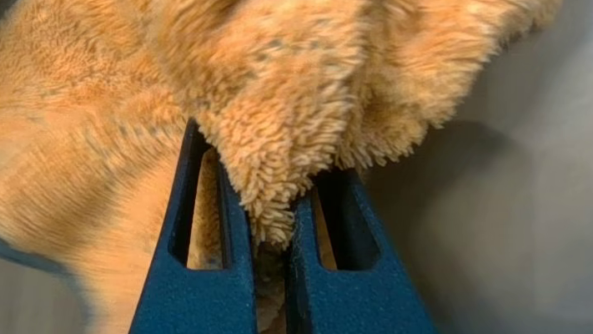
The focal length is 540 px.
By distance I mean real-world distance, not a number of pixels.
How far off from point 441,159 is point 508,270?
28mm

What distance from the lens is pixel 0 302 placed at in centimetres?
21.2

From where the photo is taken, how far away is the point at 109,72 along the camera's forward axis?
127 millimetres

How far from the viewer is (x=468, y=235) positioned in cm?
13.4

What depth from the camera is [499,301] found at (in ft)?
0.435

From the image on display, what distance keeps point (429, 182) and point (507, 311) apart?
0.033m

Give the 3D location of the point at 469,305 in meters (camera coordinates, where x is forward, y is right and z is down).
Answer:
(0.135, 0.039, 0.032)

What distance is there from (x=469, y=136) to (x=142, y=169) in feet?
0.255

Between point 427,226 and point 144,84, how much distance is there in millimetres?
76

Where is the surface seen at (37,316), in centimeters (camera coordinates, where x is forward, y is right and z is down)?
(20.5, -10.2, 5.9)

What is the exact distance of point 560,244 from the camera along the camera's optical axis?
126 mm

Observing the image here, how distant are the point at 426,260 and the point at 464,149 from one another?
29mm

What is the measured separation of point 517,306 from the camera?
0.131m

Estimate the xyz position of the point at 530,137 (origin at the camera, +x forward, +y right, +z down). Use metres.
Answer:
(0.127, 0.050, -0.007)

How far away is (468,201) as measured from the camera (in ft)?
0.440

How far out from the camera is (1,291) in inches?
8.33

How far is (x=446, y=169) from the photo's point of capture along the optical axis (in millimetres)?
136
